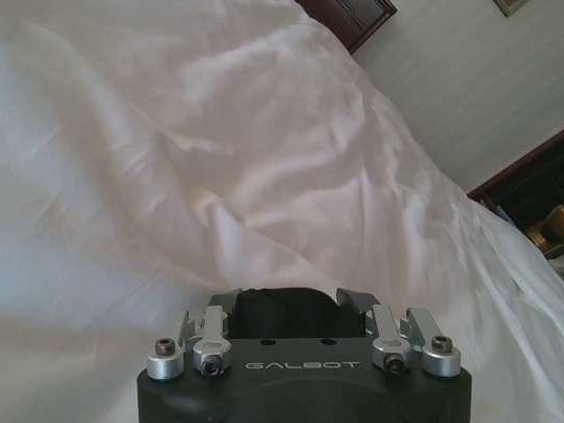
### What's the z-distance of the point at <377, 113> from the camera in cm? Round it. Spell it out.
One hundred two centimetres.

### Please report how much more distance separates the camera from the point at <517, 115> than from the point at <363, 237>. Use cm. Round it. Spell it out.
Two hundred eighty centimetres.

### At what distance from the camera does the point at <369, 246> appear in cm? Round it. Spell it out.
Thirty-eight centimetres.

